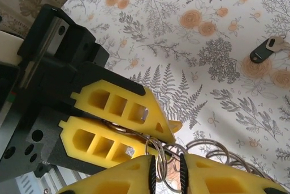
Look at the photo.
Are my fingertips within 20 in of the black-headed key near <263, 50>? (Y/N)
Y
